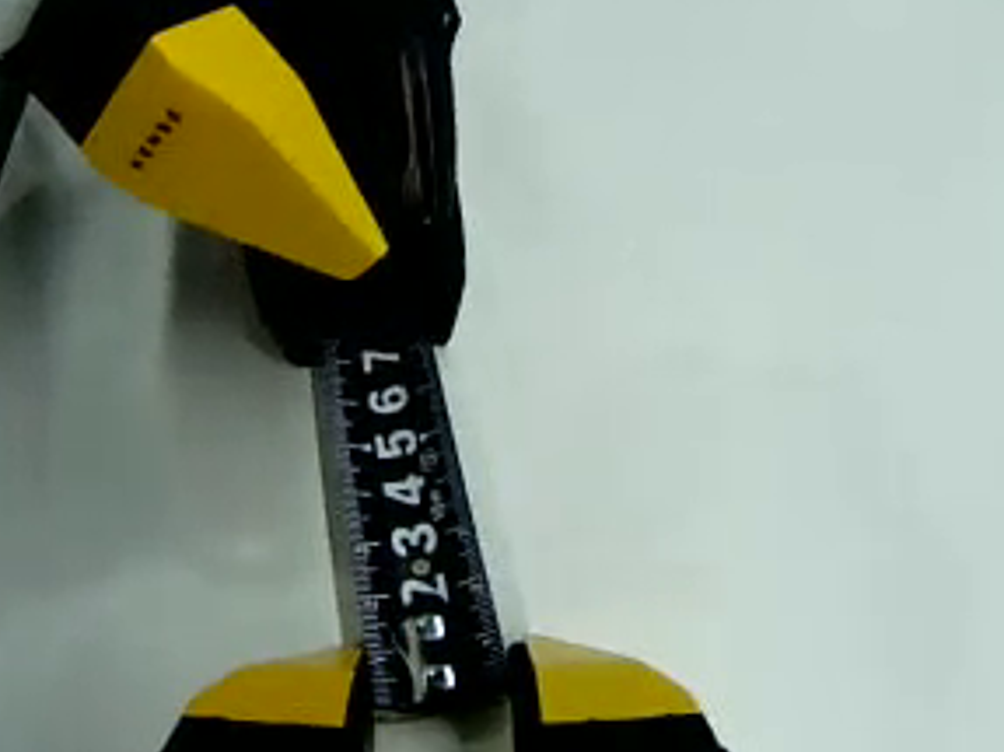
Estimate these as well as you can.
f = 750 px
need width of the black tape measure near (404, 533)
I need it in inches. 1.0
